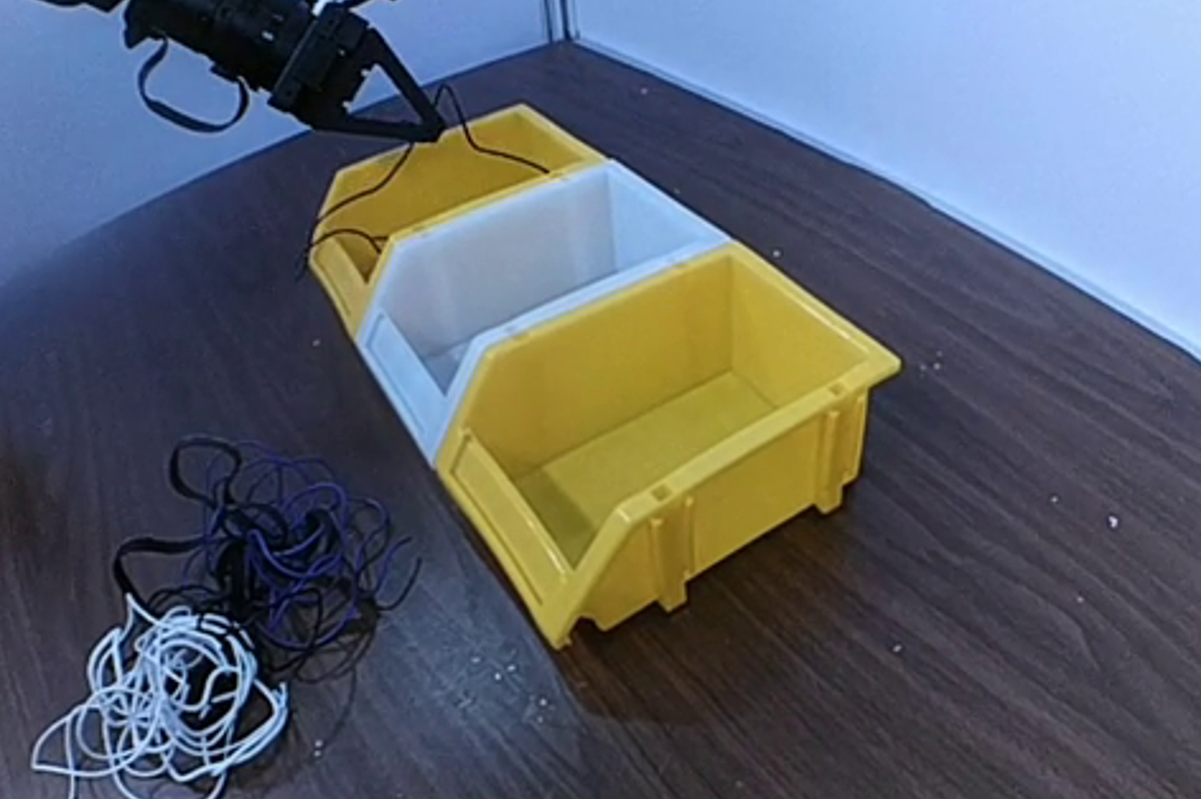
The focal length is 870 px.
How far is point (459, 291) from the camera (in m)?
0.479
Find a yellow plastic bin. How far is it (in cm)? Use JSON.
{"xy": [642, 433], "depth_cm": 44.3}
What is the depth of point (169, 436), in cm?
45.2
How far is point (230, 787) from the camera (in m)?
0.304
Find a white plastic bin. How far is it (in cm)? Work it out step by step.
Position in the image: (558, 245)
Endpoints: (378, 379), (641, 183)
Size in the image = √((641 - 378)² + (379 - 183)²) = 328 px
True size ≈ 18.3 cm
Depth = focal length × true size / size in the image = 870 × 18.3 / 328 = 48.5 cm
